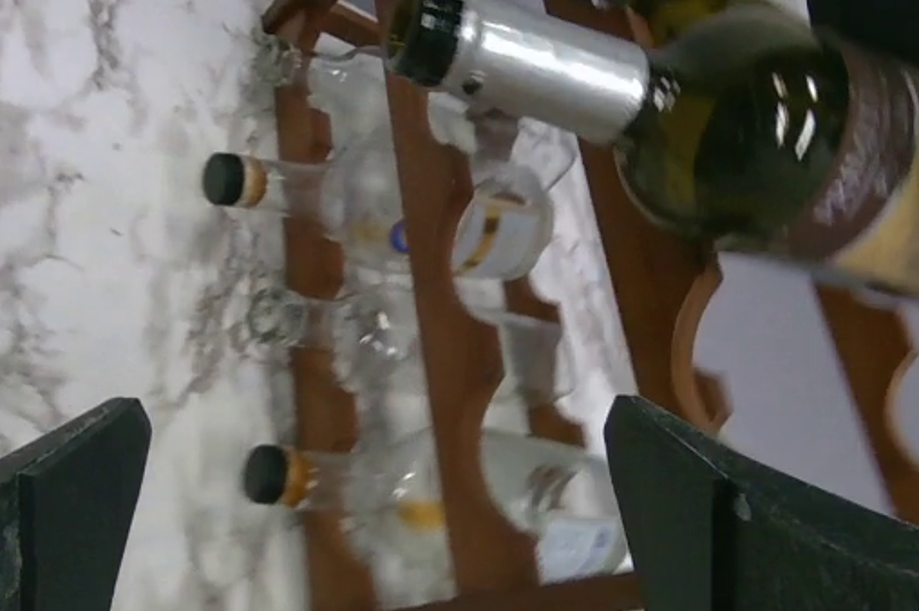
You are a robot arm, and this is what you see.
Operator: Check whether the bottle near (782,138) lies right of the TCP.
Robot: yes
Operator: Would moving the gripper 200 millimeters in its pointing direction leave it still before the bottle near (782,138)?
Robot: no
Operator: Looking at this frame, should the TCP go left to align with the wine rack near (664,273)?
Robot: no
